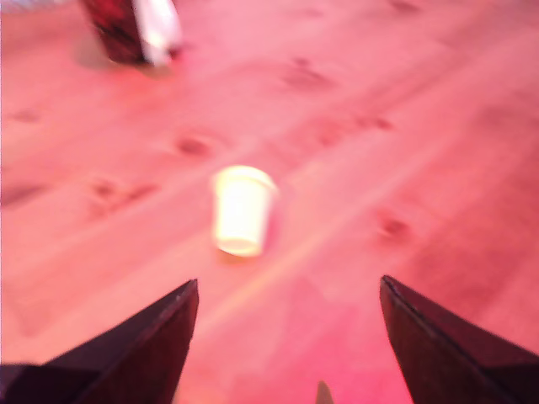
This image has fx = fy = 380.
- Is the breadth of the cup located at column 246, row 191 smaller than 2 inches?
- yes
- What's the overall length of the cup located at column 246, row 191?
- Estimated 5.0 centimetres.
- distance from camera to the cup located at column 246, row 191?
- About 20.9 centimetres from the camera.
